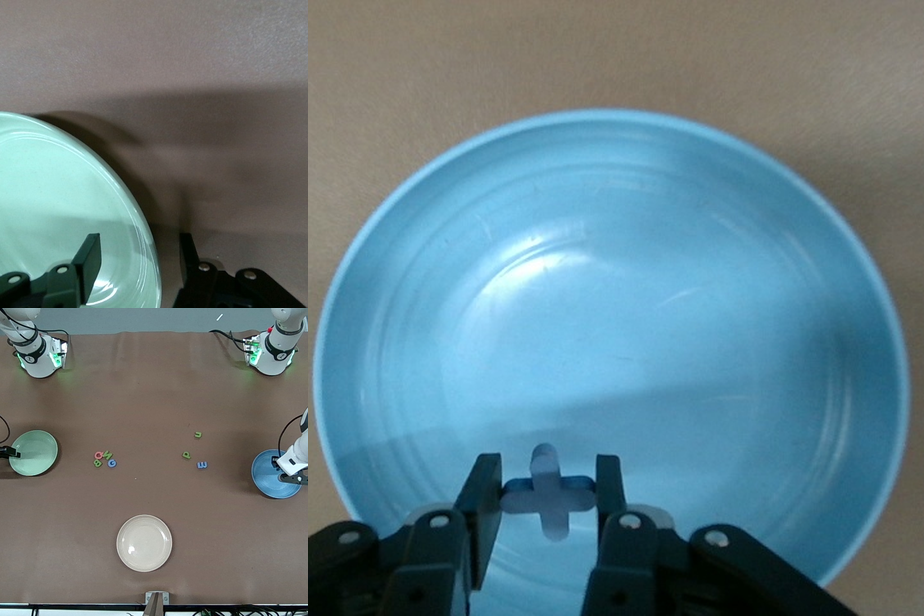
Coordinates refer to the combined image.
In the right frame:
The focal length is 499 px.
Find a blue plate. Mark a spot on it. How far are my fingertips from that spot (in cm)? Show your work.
Where the fingertips would meet: at (546, 501), depth ~ 16.4 cm
Blue plate: at (420, 256), depth ~ 17.6 cm
Ahead = object depth - fingertip depth = 17.6 - 16.4 = 1.2 cm
Right of the fingertips ~ -4.6 cm
Down from the fingertips ~ -8.3 cm
Distance = sqrt(ahead**2 + right**2 + down**2) = sqrt(1.2**2 + (-4.6)**2 + (-8.3)**2) = 9.6 cm
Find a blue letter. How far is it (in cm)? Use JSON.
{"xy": [561, 488], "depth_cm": 15.2}
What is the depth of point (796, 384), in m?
0.178
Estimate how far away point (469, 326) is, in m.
0.185
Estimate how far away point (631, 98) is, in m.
0.169
